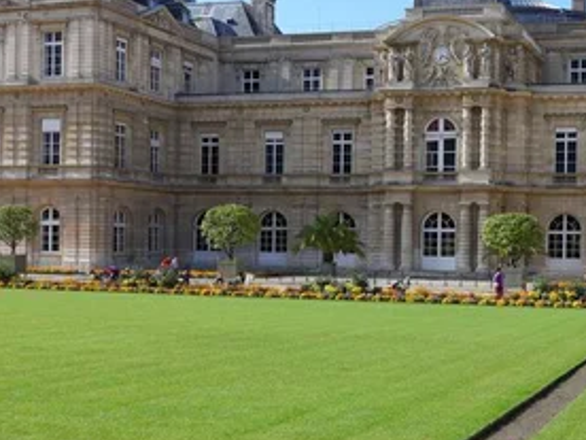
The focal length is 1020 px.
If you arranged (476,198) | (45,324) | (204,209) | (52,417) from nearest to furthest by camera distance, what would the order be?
1. (52,417)
2. (45,324)
3. (476,198)
4. (204,209)

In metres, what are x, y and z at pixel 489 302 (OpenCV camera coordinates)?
(6.40, 2.70, 32.66)

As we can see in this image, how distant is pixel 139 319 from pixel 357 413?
1308 cm

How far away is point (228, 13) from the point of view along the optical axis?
66.1 metres

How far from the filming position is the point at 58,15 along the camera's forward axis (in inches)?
2021

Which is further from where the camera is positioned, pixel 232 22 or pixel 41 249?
pixel 232 22

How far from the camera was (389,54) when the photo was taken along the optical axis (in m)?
49.9

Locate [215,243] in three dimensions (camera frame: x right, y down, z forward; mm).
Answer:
(-3376, 1041, 45651)

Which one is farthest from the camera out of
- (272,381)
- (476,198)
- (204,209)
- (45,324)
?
(204,209)

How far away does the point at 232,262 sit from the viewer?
44.7 metres

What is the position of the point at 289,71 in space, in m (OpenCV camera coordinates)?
(-0.13, -8.57, 59.39)

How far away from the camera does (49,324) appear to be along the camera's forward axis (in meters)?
23.9

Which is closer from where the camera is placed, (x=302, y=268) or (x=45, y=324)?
(x=45, y=324)

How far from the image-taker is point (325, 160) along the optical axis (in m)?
53.7

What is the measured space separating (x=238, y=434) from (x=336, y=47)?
47.8 metres

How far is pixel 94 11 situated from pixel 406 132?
16047 millimetres

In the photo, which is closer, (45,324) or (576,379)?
(576,379)

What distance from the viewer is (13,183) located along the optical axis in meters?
52.8

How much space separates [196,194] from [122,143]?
532 centimetres

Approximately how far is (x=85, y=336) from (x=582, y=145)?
109 ft

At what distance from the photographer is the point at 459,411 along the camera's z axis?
1327 cm

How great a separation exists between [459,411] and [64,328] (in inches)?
474

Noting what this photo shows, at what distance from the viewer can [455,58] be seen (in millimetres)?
48560
